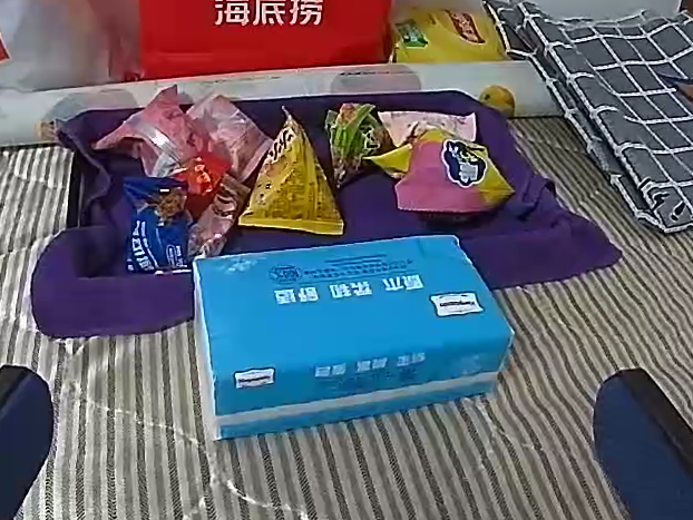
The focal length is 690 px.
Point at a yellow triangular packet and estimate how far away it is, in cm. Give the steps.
Position in the image: (294, 184)
Edge pixels: (288, 231), (299, 124)
Apparent size = √((299 − 288)² + (231 − 124)²) = 108 px
Real size ≈ 7.5 cm
Depth = focal length × real size ÷ apparent size = 690 × 7.5 ÷ 108 = 47.9 cm
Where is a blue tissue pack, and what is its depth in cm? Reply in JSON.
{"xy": [350, 334], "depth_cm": 32.8}
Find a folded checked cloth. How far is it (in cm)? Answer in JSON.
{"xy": [654, 111], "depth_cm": 61.3}
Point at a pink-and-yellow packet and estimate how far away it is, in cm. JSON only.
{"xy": [454, 176], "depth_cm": 45.6}
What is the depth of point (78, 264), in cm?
39.0
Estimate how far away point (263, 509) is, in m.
0.30
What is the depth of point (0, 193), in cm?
49.6
